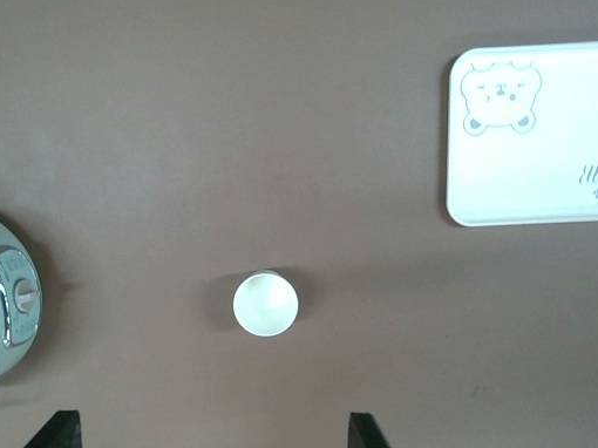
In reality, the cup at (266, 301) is 8cm wide.
